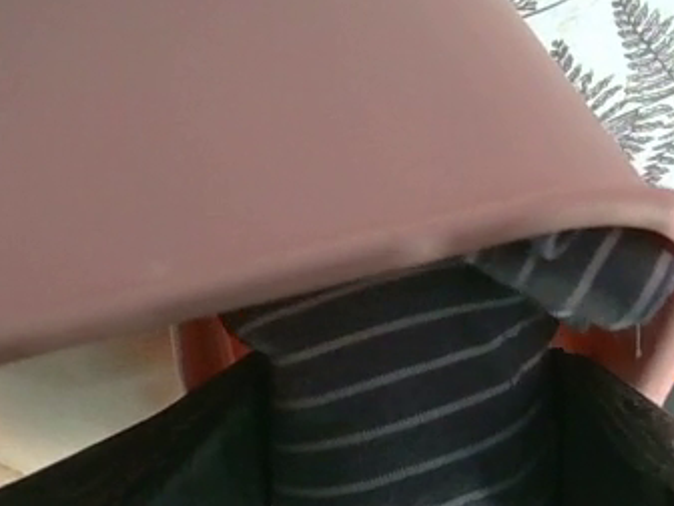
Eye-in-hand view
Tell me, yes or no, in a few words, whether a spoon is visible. No, no spoon visible
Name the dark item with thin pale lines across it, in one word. Fabric
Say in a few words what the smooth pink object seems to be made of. Smooth plastic
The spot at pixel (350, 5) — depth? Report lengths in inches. 4.3 inches from the camera.
